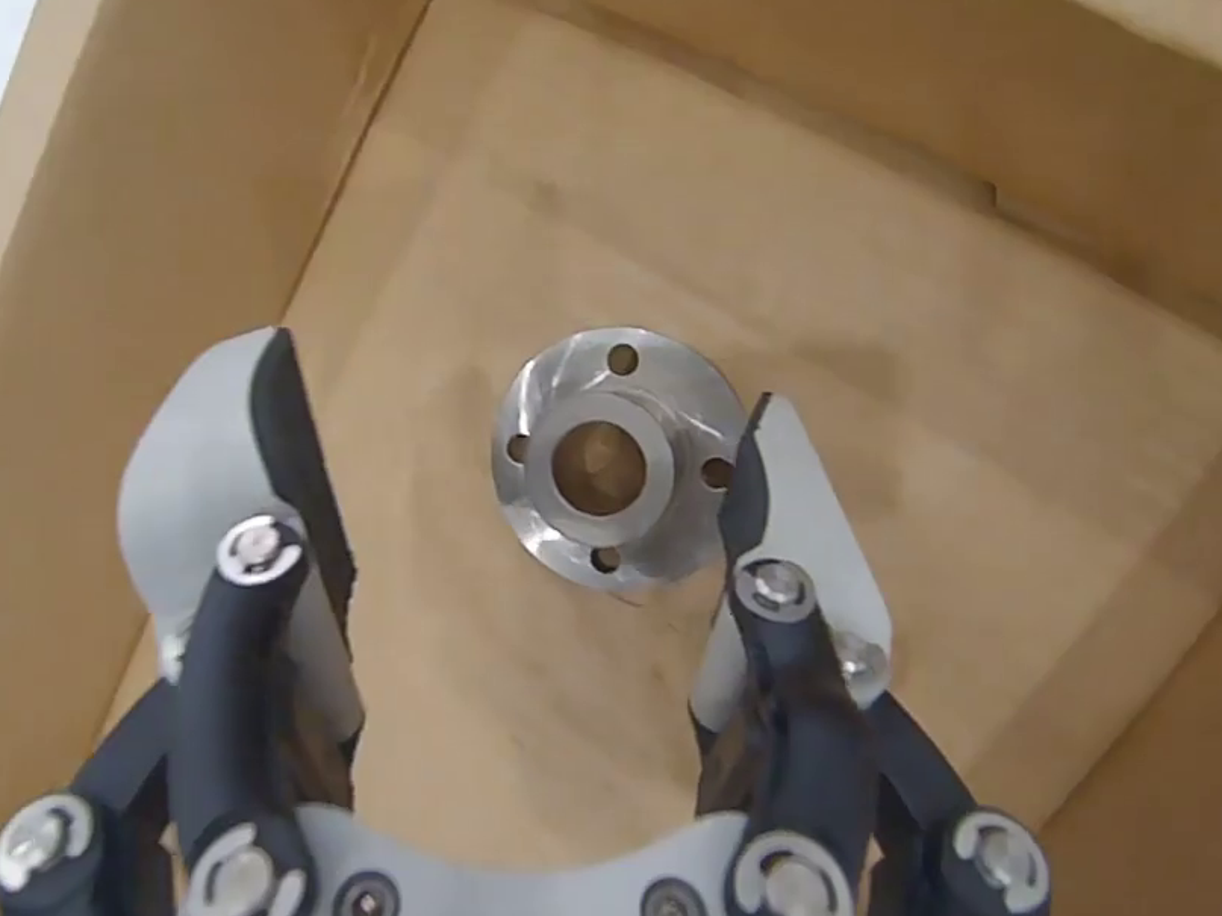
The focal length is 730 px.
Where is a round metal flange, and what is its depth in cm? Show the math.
Pixel: (612, 464)
Endpoints: (589, 585), (638, 329)
Size in the image = √((638 - 589)² + (585 - 329)²) = 261 px
Physical size ≈ 5.6 cm
Distance from the camera = focal length × physical size / size in the image = 730 × 5.6 / 261 = 15.7 cm
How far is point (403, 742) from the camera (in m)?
0.18
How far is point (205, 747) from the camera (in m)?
0.07
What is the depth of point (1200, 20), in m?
0.07
